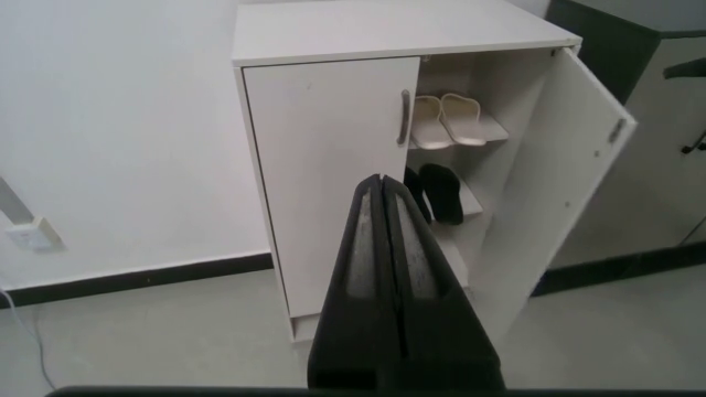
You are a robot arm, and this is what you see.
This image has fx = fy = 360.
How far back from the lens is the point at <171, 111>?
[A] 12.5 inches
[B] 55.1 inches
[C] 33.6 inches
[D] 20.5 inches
C
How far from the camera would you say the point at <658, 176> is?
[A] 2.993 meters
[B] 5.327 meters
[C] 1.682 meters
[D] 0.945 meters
D
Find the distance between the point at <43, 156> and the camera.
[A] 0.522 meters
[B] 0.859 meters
B
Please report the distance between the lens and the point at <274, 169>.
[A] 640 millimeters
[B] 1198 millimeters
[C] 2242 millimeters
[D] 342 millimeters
A
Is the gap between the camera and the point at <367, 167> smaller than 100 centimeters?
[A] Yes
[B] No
A
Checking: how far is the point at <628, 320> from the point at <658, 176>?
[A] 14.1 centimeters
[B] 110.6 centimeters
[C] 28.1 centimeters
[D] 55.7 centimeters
D
